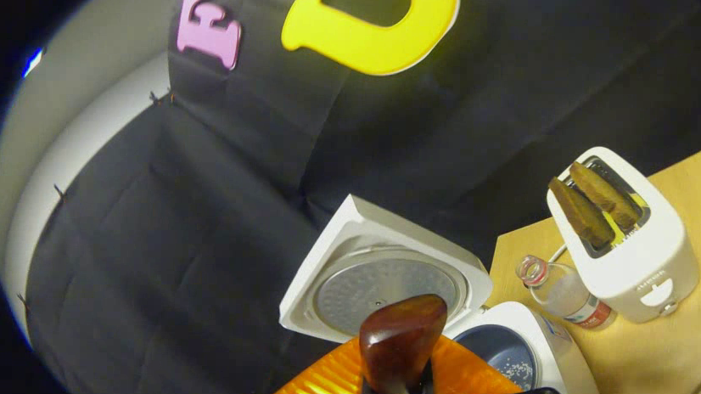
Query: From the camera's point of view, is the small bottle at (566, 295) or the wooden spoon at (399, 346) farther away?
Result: Depth comparison of the wooden spoon at (399, 346) and the small bottle at (566, 295): the farther is the small bottle.
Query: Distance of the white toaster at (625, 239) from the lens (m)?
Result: The estimated depth of the white toaster at (625, 239) from the camera is 0.158m.
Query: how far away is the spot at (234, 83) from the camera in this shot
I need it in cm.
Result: Measured from the camera, the spot at (234, 83) is 59.7cm away.
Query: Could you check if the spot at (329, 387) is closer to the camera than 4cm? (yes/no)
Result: no
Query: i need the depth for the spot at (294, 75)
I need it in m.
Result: Along the camera's viewing axis, the spot at (294, 75) is 0.524m out.
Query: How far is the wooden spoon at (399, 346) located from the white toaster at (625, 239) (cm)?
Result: Taking depth into account, the wooden spoon at (399, 346) and the white toaster at (625, 239) are 26.1cm apart.
